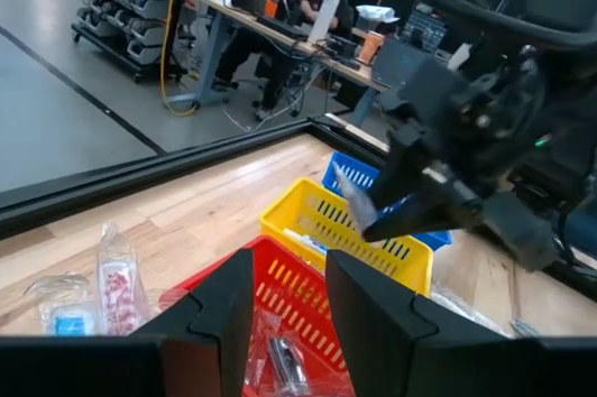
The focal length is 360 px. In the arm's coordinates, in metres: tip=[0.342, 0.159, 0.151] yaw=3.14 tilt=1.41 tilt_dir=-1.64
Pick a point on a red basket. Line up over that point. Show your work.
Red basket: at (290, 285)
Spot straight below the gripper: below the image
Gap right in the image ≈ 0.056 m
Gap up in the image ≈ 0.129 m
Image right, in the arm's axes = (cos(yaw), sin(yaw)) = (cos(3.14), sin(3.14)) = (-1.000, 0.002)
Image up, in the arm's axes = (-sin(yaw), cos(yaw)) = (-0.002, -1.000)
Move = gap right × image right + gap up × image up = 0.056 × (-1.000, 0.002) + 0.129 × (-0.002, -1.000) = (-0.056, -0.129) m
Target = tip + move = (0.342, 0.159) + (-0.056, -0.129) = (0.286, 0.030) m
Length of the move = √((-0.056)² + (-0.129)²) = 0.141 m
Already lined up (within 0.02 m)? 0.141 ≥ 0.02, so no
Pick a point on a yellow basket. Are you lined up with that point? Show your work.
Yellow basket: at (309, 212)
Spot straight below the gripper: below the image
Gap right in the image ≈ 0.089 m
Gap up in the image ≈ 0.257 m
Image right, in the arm's axes = (cos(yaw), sin(yaw)) = (cos(3.14), sin(3.14)) = (-1.000, 0.002)
Image up, in the arm's axes = (-sin(yaw), cos(yaw)) = (-0.002, -1.000)
Move = gap right × image right + gap up × image up = 0.089 × (-1.000, 0.002) + 0.257 × (-0.002, -1.000) = (-0.090, -0.257) m
Target = tip + move = (0.342, 0.159) + (-0.090, -0.257) = (0.252, -0.098) m
Length of the move = √((-0.090)² + (-0.257)²) = 0.272 m
Lined up (within 0.02 m)? 0.272 ≥ 0.02, so no
